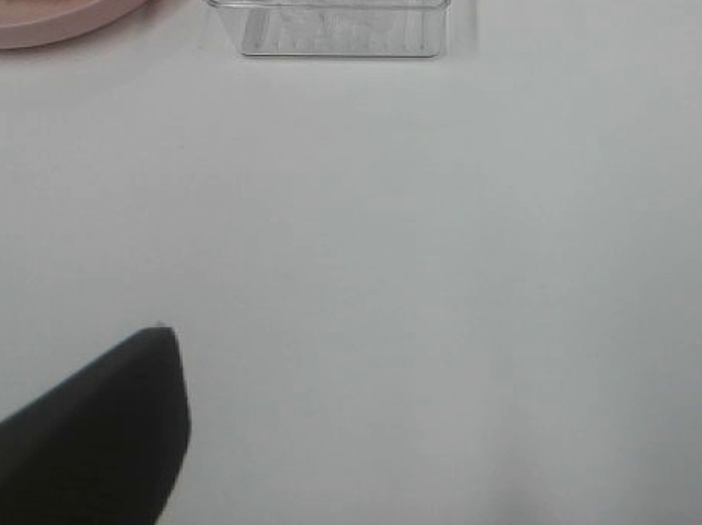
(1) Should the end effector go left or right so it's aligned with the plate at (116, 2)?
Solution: left
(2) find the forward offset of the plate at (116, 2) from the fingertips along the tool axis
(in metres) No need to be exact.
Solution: 0.35 metres
